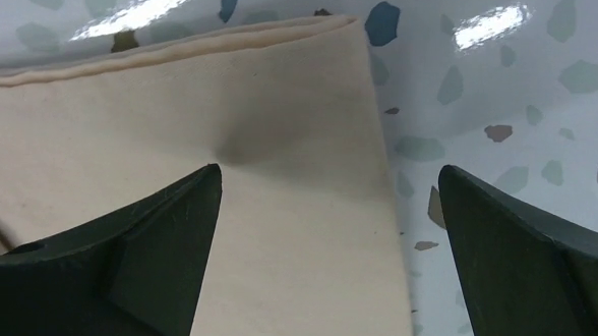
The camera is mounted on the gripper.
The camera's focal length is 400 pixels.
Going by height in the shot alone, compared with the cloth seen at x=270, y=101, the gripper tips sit lower.
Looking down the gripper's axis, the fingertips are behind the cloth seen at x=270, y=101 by 2.7 cm.
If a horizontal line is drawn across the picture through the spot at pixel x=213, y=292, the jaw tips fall above it.
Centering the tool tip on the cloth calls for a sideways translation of 2.4 cm to the left.
